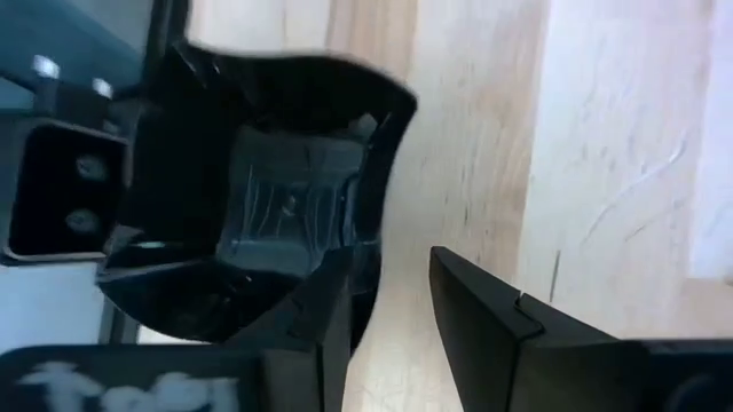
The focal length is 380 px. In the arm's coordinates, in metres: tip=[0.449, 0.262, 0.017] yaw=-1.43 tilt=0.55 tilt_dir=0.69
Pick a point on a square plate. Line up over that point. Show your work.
Square plate: at (269, 206)
Spot straight below the gripper: (412, 264)
Offset right in the image ≈ -0.053 m
Offset up in the image ≈ 0.021 m
Image right, in the arm's axes = (cos(yaw), sin(yaw)) = (cos(-1.43), sin(-1.43)) = (0.140, -0.990)
Image up, in the arm's axes = (-sin(yaw), cos(yaw)) = (0.990, 0.140)
Move = offset right * image right + offset up * image up = -0.053 * (0.140, -0.990) + 0.021 * (0.990, 0.140) = (0.013, 0.055) m
New position = tip + move = (0.449, 0.262) + (0.013, 0.055) = (0.462, 0.317) m
Length of the move = sqrt(0.013^2 + 0.055^2) = 0.057 m
Lined up already (within 0.02 m)? 0.057 >= 0.02, so no
